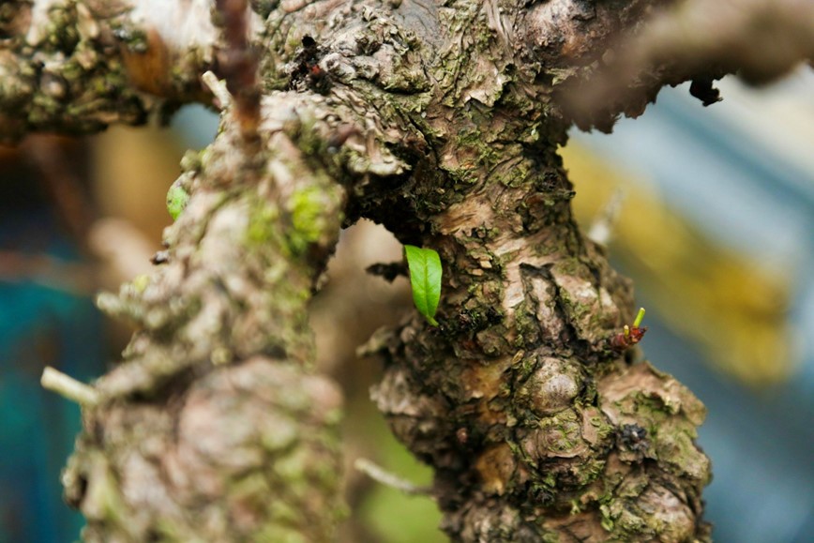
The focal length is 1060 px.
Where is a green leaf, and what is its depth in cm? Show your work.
Position in the image: (425, 279)
Edges: (419, 248), (433, 325)
Span in pixels = √((433 - 419)² + (325 - 248)²) = 78 px
Real span ≈ 1.3 cm
Depth = focal length · real span / span in pixels = 1060 · 1.3 / 78 = 17.7 cm
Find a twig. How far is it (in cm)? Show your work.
Position in the image: (389, 478)
Edges: (354, 462), (431, 496)
Span in pixels = √((431 - 354)² + (496 - 462)²) = 84 px
Real span ≈ 1.6 cm
Depth = focal length · real span / span in pixels = 1060 · 1.6 / 84 = 20.2 cm
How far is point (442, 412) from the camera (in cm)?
18.8
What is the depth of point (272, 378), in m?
0.139
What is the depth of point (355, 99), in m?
0.165
